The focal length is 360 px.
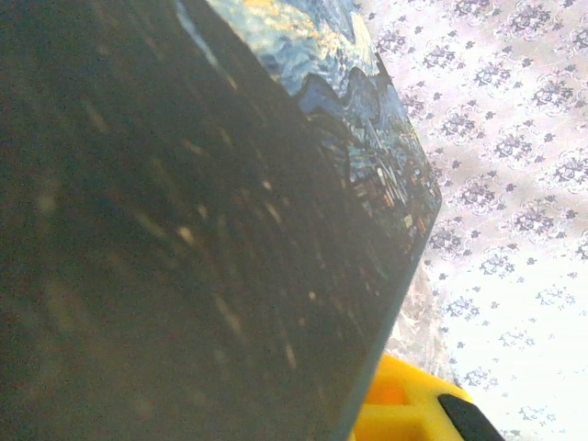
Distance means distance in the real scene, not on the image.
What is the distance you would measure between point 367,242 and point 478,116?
0.581m

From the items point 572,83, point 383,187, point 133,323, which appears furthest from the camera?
point 572,83

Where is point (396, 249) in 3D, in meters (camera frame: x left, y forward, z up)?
(-0.023, 0.085, -0.007)

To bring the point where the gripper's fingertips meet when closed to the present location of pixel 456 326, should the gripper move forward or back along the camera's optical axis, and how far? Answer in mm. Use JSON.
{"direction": "forward", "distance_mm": 502}

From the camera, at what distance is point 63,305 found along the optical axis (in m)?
0.036

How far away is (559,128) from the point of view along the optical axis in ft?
1.693

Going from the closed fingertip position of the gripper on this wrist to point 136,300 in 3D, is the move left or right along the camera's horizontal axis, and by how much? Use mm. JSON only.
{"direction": "left", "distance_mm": 20}

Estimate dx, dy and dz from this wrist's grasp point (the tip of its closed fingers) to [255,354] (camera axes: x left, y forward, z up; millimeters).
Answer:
(7, -44, 17)

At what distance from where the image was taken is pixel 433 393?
0.062 meters

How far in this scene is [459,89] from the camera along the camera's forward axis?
57.3 cm

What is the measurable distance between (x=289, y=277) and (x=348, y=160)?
0.114ft

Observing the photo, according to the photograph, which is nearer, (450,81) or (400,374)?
(400,374)

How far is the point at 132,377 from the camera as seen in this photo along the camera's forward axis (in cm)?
3.9

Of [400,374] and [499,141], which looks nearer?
[400,374]

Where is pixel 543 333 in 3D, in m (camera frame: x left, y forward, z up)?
(-0.370, 0.539, -0.171)

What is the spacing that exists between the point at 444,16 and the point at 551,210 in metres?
0.349

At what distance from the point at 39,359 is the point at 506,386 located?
68.7 centimetres

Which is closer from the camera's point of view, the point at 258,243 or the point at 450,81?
the point at 258,243

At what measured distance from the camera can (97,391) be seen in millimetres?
36

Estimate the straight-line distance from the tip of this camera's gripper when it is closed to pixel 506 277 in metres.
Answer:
0.569

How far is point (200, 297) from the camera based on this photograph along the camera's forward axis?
0.047 m

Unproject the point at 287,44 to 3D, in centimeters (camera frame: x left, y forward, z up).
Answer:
(0.2, 7.4, 3.7)

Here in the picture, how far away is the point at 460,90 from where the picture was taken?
57.2 cm

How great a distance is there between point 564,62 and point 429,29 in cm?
20.2

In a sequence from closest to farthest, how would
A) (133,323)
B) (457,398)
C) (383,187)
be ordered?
(133,323) < (457,398) < (383,187)

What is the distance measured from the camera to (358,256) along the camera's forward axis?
72 mm

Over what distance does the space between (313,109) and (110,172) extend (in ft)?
0.151
